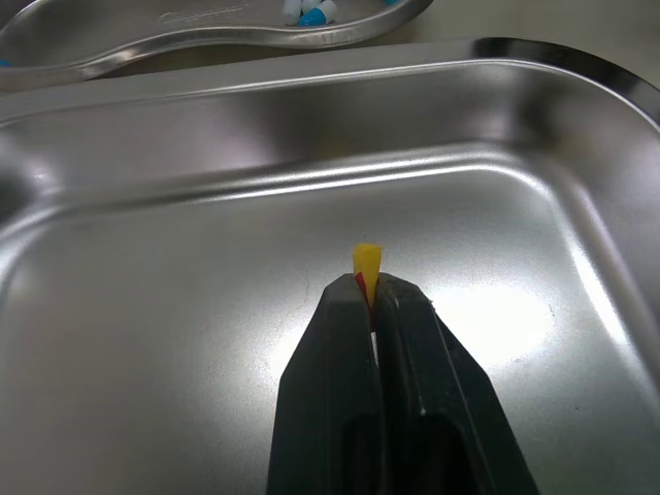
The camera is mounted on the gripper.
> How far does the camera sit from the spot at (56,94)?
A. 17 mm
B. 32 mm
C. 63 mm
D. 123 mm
D
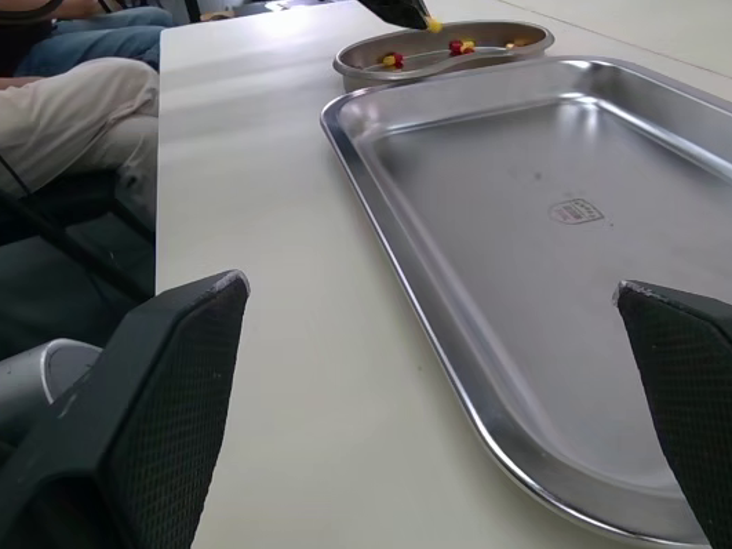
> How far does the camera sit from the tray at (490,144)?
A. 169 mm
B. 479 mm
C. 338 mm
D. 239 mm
C
